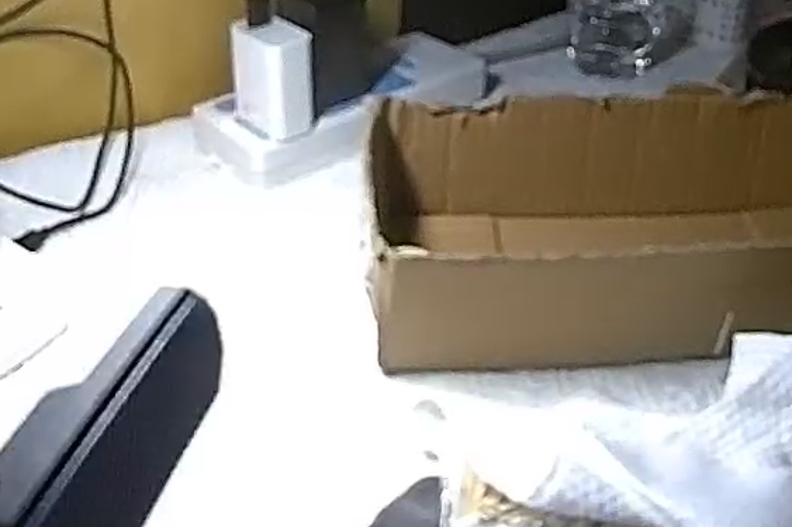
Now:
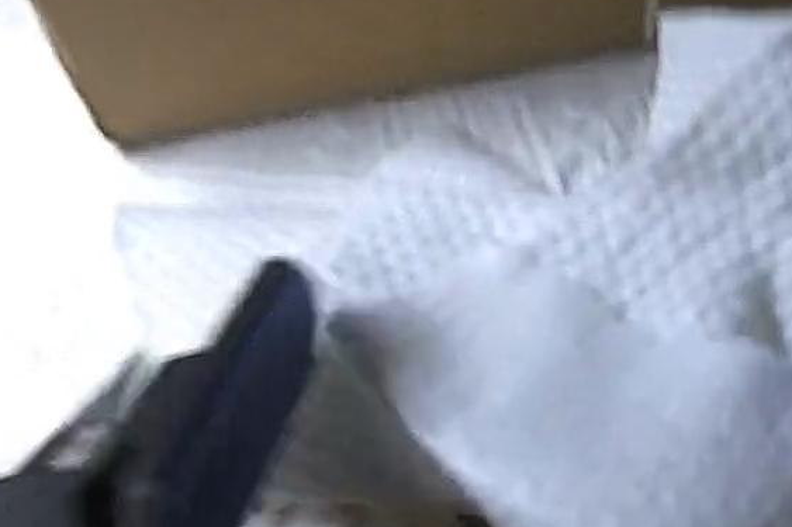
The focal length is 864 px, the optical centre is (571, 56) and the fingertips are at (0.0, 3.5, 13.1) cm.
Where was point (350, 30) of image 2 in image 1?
[548, 325]
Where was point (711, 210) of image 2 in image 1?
[763, 421]
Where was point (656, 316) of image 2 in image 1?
[736, 464]
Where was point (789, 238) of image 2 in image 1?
out of view
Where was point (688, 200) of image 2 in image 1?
[753, 416]
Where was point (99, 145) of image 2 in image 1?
[373, 368]
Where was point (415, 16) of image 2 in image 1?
[587, 323]
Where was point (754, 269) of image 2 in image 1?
[783, 450]
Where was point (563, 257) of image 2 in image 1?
[690, 438]
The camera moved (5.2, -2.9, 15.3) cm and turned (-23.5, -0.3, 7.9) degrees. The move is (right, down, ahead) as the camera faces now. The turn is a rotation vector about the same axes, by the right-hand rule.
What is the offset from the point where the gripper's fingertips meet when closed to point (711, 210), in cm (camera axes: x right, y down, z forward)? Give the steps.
Same point in image 1: (763, 421)
Lens distortion: too large to triangulate
Depth ≈ 14.4 cm
Right of the camera = (x − centre x) × depth / focal length = (711 − 571) × 14.4 / 864 = 2.3 cm
Down from the camera = (y − centre y) × depth / focal length = (210 − 56) × 14.4 / 864 = 2.6 cm
Offset = (right, down, depth) − fingertips = (2.3, 2.6, 14.4) − (0.0, 3.5, 13.1) = (2.3, -0.9, 1.3) cm
Would closing now pinch that exact spot? no
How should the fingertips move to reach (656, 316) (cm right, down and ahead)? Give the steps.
Same point in image 1: (736, 464)
Lens distortion: too large to triangulate
Depth ≈ 13.3 cm
Right of the camera ≈ 1.3 cm
Down from the camera ≈ 4.2 cm
Offset = (right, down, depth) − fingertips = (1.3, 4.2, 13.3) − (0.0, 3.5, 13.1) = (1.3, 0.7, 0.2) cm
Would closing now pinch that exact spot? yes
